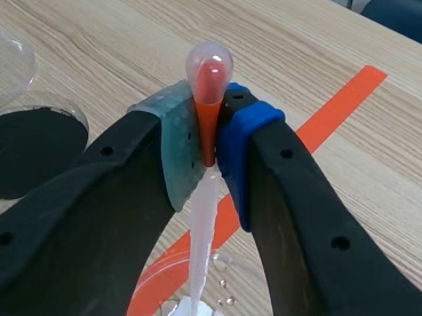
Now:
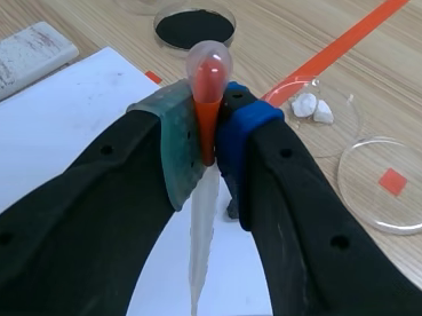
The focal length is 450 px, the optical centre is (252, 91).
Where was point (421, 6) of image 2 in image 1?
[401, 85]
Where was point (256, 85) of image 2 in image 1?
hidden
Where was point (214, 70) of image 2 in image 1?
moved
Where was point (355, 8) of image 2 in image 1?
[301, 95]
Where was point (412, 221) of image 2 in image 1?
out of view
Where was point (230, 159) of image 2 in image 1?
on the gripper
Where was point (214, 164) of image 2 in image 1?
on the gripper
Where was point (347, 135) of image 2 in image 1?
out of view
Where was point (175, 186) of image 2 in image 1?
on the gripper
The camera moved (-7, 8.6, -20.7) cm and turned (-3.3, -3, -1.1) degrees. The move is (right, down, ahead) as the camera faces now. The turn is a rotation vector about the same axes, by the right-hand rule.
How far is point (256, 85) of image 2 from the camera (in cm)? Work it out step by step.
In image 1: hidden, so can't triangulate
Depth by eye ≈ 45.1 cm
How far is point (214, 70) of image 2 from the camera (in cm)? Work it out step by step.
In image 1: it moved, so can't triangulate
Depth by eye ≈ 11.0 cm
